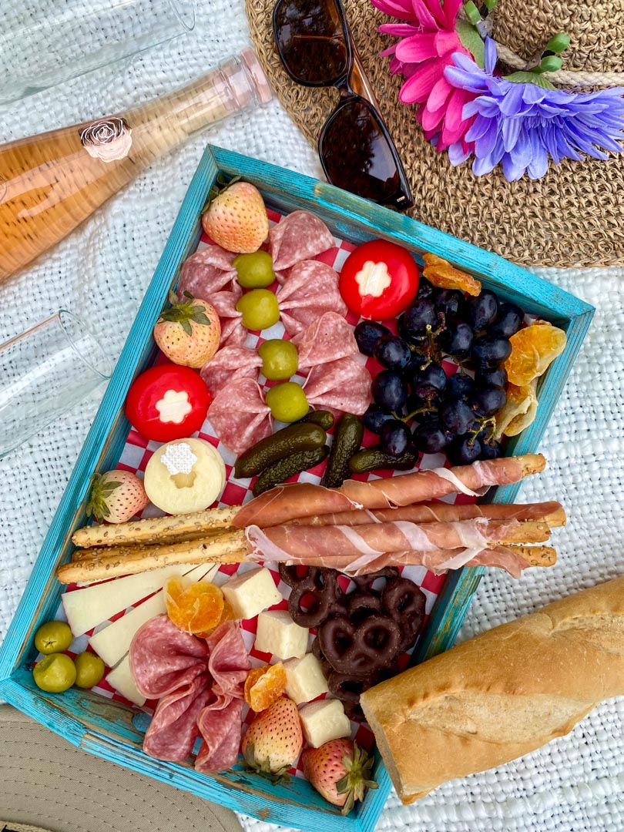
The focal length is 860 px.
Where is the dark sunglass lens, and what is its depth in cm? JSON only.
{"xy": [360, 154], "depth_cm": 47.2}
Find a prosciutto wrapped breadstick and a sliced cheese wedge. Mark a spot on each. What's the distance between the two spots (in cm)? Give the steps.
Prosciutto wrapped breadstick: pixel (333, 541), depth ≈ 45.2 cm
Sliced cheese wedge: pixel (114, 596), depth ≈ 47.5 cm
Offset in the image plane ≈ 12.5 cm
Depth offset = 47.5 − 45.2 = 2.3 cm
Straight-line distance = √(offset in the image plane² + depth offset²) = √(12.5² + 2.3²) = 12.7 cm
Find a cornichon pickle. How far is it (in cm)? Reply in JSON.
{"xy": [279, 447], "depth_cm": 45.9}
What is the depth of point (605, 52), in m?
0.41
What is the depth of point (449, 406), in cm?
45.5
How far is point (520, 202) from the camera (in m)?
0.46
